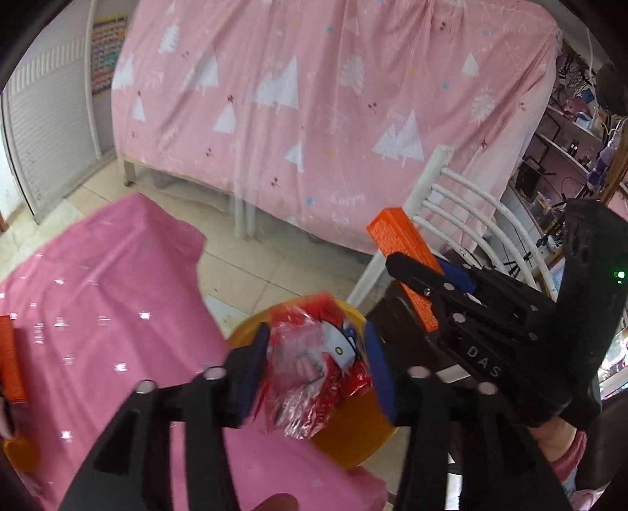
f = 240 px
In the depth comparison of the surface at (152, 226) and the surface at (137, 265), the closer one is the surface at (137, 265).
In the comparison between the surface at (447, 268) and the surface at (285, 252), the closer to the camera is the surface at (447, 268).
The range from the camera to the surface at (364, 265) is 50.0 in.
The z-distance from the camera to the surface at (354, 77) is 26.8 in.
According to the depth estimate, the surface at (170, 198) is 48.7 in from the camera.
